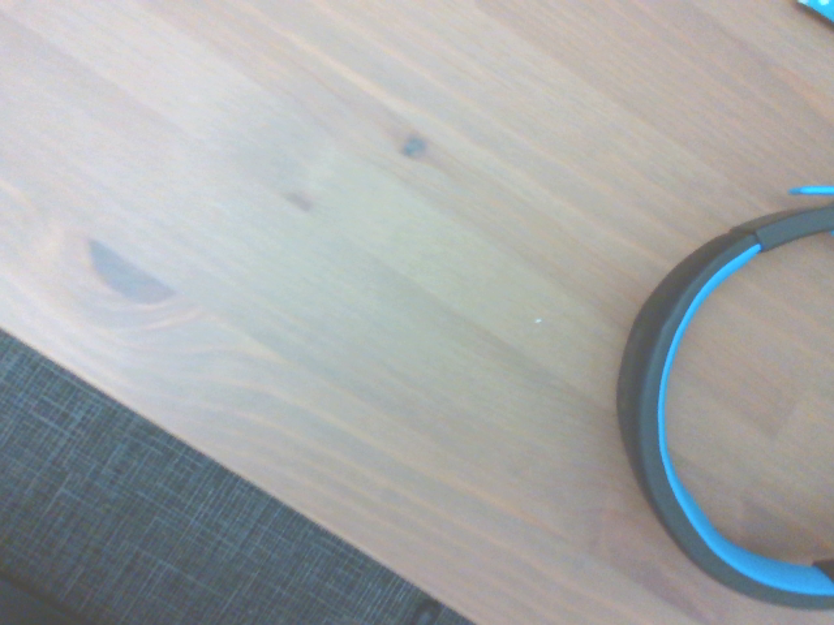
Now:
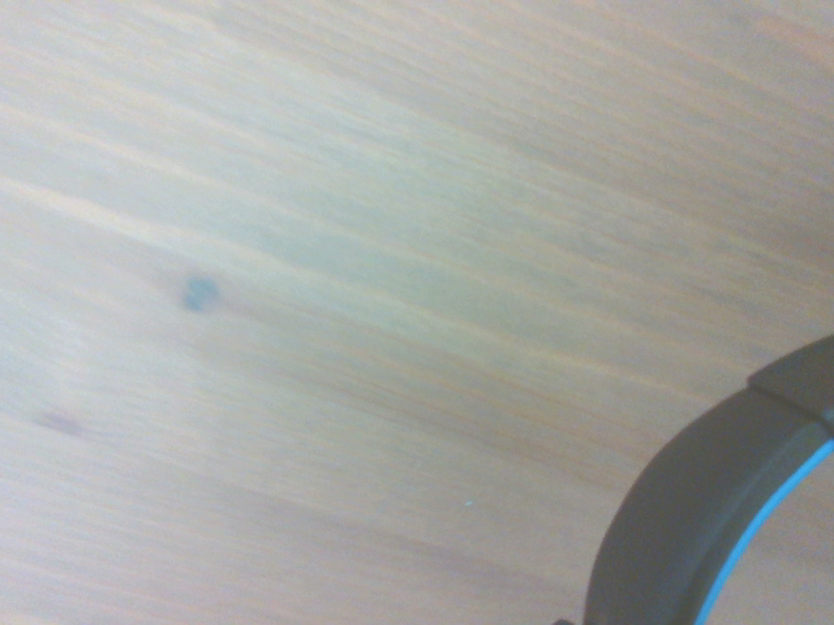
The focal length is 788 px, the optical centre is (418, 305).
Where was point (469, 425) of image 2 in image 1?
[552, 270]
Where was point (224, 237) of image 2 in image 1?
[438, 115]
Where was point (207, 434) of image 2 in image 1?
[392, 234]
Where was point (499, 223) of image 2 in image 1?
[603, 148]
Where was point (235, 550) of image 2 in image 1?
[388, 313]
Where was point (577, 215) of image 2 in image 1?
[650, 156]
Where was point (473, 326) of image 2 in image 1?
[571, 208]
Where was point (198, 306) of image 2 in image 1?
[410, 153]
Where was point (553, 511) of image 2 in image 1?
[588, 338]
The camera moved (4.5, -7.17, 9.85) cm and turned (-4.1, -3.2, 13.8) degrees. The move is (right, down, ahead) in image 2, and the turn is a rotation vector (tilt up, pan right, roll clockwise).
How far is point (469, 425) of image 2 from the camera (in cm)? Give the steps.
Match in image 1: (552, 270)
Lens distortion: small
Corrected for the turn = (552, 270) rotated by (4.1, 3.2, -13.8) degrees = (579, 176)
Shift in y = 176 - 425 = -249 px
Pixels from centre = 176 - 305 = -129 px
Depth = (focal length · move down - pixels from centre · move ahead) / shift = (788 · (-7.17) - (-129) · 9.85) / (-249) = (-5649.96 - (-1270.65)) / (-249) = -4379.31 / (-249) = 17.6 cm
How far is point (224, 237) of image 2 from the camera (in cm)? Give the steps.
Match in image 1: (438, 115)
Lens distortion: small
Corrected for the turn = (438, 115) rotated by (4.1, 3.2, -13.8) degrees = (429, 50)
Shift in x = 429 - 224 = 205 px
Pixels from centre = 429 - 418 = 11 px
Depth = (focal length · move right - pixels from centre · move ahead) / shift = (788 · 4.5 - 11 · 9.85) / 205 = (3546 - 108.35) / 205 = 3437.65 / 205 = 16.8 cm
